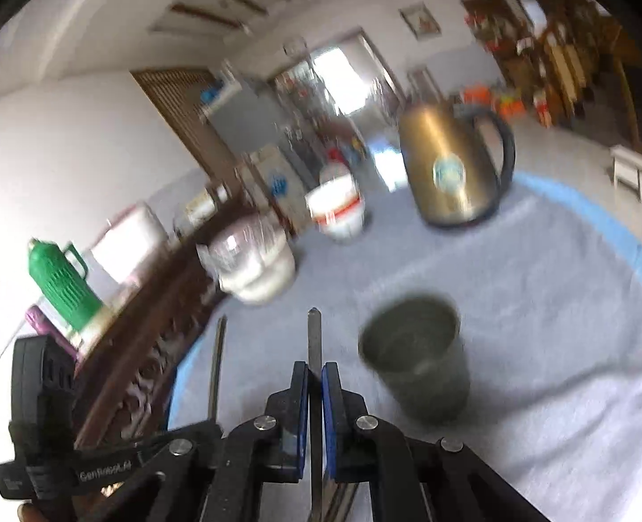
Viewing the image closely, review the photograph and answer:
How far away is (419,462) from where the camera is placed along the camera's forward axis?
61 mm

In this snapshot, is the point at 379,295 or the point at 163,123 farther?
the point at 163,123

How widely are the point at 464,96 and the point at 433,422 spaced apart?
4345 millimetres

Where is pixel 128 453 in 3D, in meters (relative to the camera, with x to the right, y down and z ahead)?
(-0.105, 0.100, 0.093)

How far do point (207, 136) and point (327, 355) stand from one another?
300.3cm

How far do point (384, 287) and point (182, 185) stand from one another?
2.253 m

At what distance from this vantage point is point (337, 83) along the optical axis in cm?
393.4

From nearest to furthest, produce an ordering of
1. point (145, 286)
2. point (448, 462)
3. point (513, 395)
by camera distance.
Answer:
point (448, 462)
point (513, 395)
point (145, 286)

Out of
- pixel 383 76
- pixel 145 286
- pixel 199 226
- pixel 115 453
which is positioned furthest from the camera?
pixel 383 76

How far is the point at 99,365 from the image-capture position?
1.276 ft

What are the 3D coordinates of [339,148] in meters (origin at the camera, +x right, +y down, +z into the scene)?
(0.293, -1.757, 4.008)

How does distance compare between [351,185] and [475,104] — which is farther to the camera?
[351,185]

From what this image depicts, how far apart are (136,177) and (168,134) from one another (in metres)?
0.702

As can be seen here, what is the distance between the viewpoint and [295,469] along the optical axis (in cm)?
5.9

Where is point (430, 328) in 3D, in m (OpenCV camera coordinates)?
(0.089, 0.053, 0.205)

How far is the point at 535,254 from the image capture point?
0.939 feet

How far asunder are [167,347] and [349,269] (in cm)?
46.4

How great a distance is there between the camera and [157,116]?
2044mm

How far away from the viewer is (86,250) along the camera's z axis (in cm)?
119.4

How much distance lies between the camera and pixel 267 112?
2.591 metres

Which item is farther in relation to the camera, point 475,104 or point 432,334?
point 475,104

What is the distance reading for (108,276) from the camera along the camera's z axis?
1.292m

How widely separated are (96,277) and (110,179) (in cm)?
76.0
